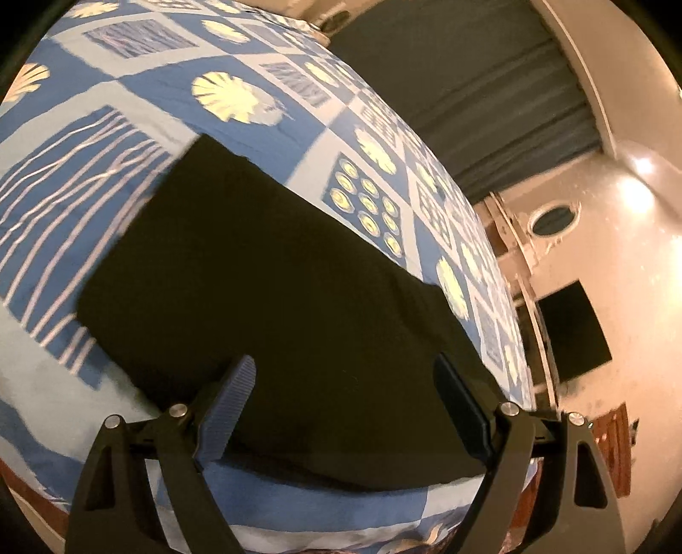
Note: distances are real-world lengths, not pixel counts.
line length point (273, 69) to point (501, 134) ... 124 inches.
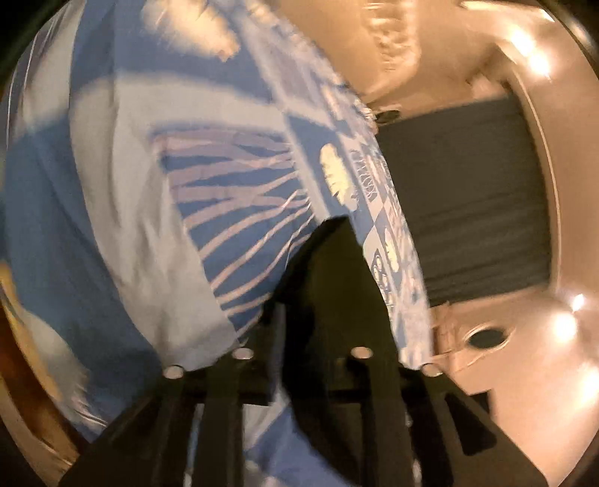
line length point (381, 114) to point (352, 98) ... 59 inches.
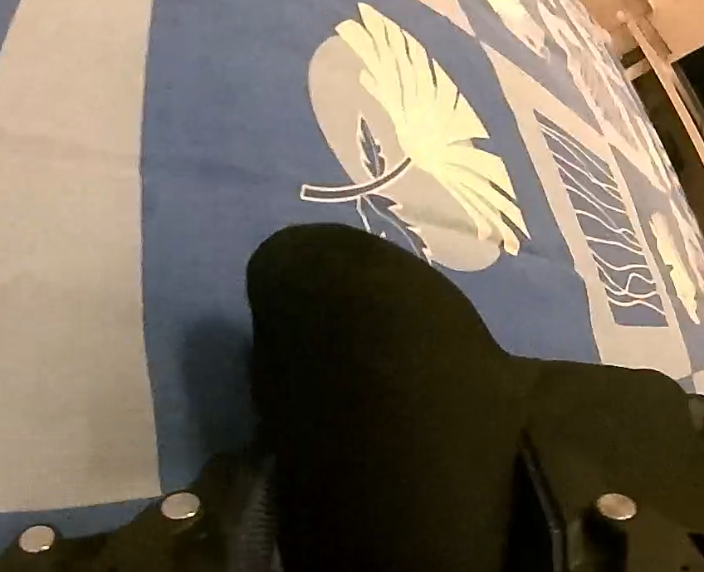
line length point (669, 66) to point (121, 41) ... 92 inches.
